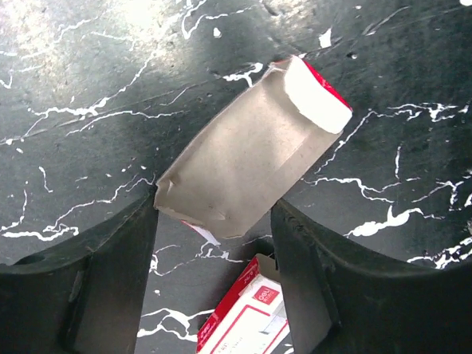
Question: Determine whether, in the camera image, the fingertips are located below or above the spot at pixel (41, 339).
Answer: above

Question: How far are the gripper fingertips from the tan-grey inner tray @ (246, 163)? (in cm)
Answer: 4.7

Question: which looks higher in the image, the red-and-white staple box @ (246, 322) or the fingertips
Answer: the fingertips

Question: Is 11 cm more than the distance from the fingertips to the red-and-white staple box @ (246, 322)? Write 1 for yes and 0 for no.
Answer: 1

